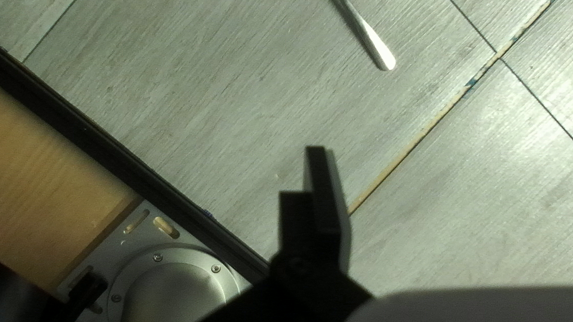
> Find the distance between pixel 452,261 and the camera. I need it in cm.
55.8
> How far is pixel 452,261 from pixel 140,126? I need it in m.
0.344
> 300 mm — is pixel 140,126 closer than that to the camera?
nope
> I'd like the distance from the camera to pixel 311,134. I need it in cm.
49.4
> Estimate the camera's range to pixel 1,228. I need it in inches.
18.4
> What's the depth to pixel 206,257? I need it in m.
0.490
